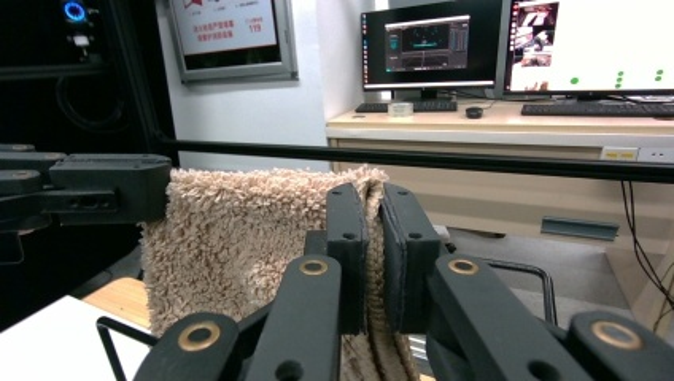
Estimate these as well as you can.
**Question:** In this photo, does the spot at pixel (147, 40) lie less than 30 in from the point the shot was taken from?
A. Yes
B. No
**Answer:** B

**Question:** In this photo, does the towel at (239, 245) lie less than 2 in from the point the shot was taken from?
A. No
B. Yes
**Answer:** A

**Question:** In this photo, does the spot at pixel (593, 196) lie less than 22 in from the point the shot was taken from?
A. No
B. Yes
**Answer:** A

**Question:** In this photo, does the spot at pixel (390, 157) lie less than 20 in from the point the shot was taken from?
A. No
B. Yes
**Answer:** A

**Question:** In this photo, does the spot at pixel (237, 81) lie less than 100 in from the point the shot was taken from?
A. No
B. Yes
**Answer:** B

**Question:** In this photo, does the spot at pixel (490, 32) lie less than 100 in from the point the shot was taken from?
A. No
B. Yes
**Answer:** B

